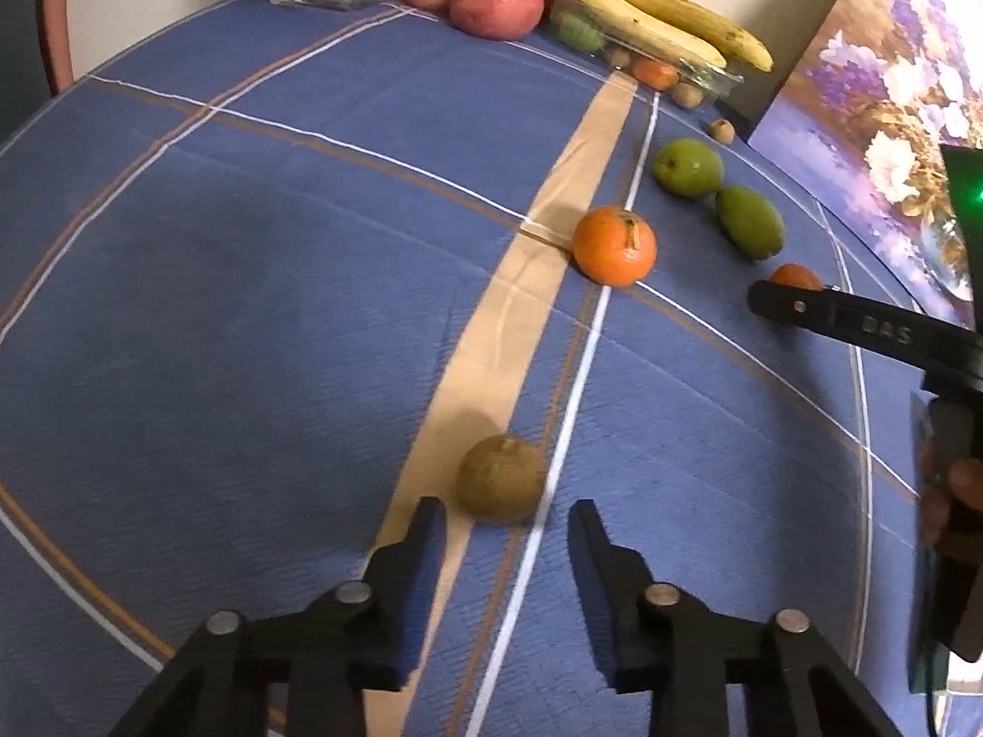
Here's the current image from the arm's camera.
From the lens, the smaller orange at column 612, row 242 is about 17 centimeters away.
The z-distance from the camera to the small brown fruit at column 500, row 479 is 12 centimeters.
